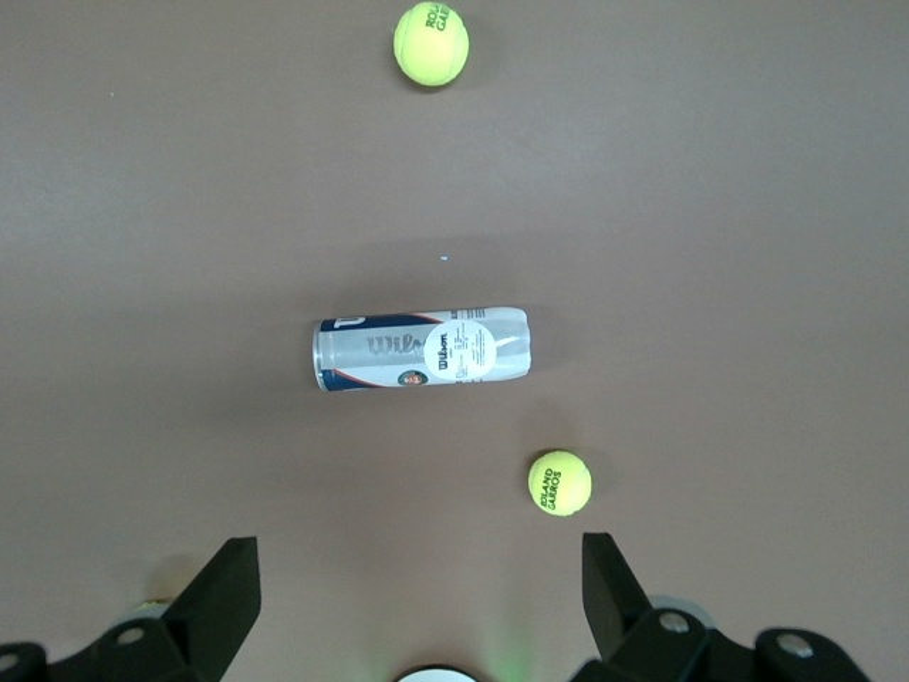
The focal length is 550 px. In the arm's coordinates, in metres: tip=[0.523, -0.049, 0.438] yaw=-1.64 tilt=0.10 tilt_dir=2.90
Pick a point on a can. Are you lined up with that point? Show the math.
Can: at (465, 344)
Spot straight below the gripper: (449, 319)
Gap right in the picture ~ 0.015 m
Gap up in the picture ~ -0.022 m
Picture right, in the arm's axes = (cos(yaw), sin(yaw)) = (cos(-1.64), sin(-1.64)) = (-0.069, -0.998)
Picture up, in the arm's axes = (-sin(yaw), cos(yaw)) = (0.998, -0.069)
Move = gap right * picture right + gap up * picture up = 0.015 * (-0.069, -0.998) + (-0.022) * (0.998, -0.069) = (-0.023, -0.013) m
Target = tip + move = (0.523, -0.049) + (-0.023, -0.013) = (0.500, -0.062) m
Distance to move = sqrt((-0.023)**2 + (-0.013)**2) = 0.026 m
Lined up (within 0.02 m)? 0.026 >= 0.02, so no
